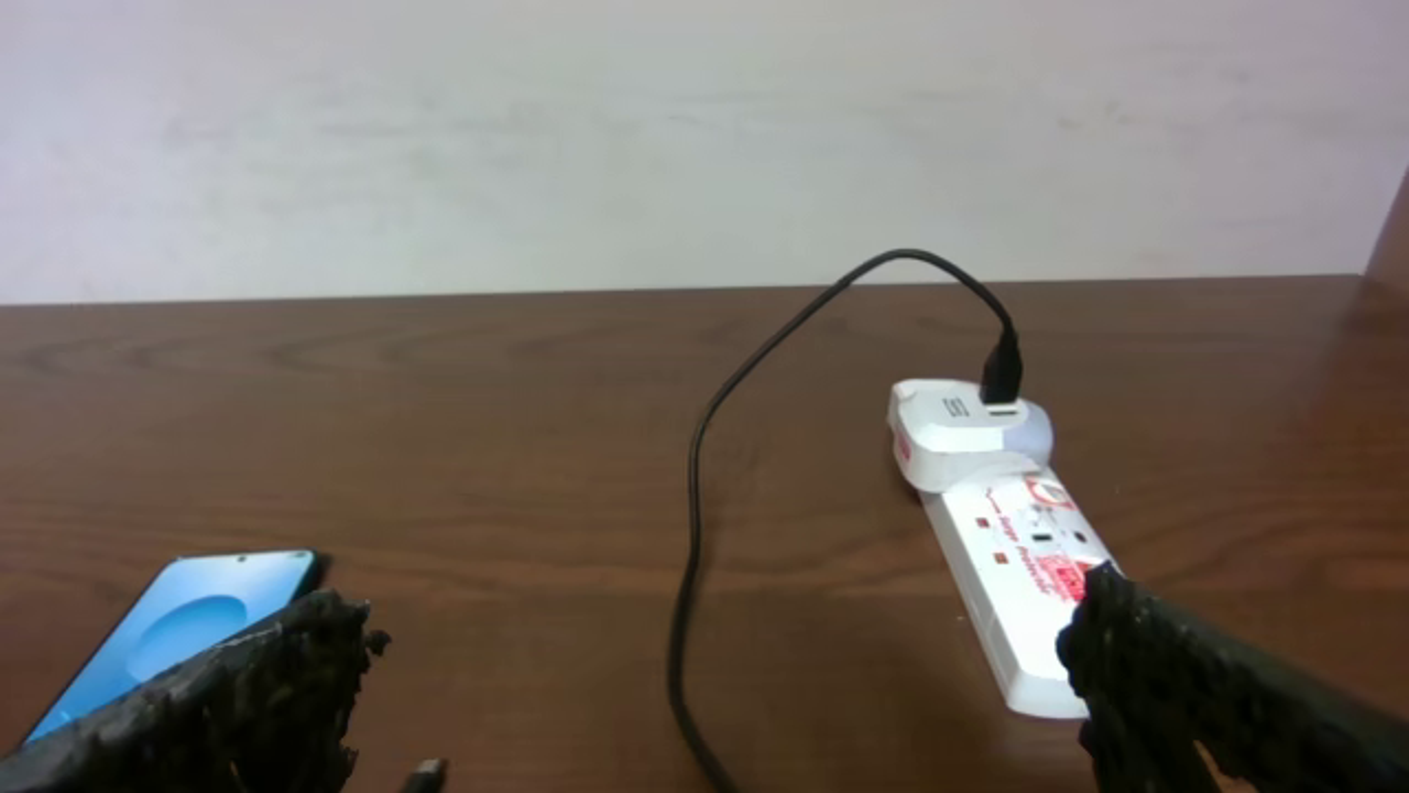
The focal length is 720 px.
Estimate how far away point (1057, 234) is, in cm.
58.4
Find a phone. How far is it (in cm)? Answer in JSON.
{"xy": [212, 593], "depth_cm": 31.6}
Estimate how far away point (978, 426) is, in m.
0.326
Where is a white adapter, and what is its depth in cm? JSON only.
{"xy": [1020, 542], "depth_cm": 30.0}
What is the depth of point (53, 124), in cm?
54.6
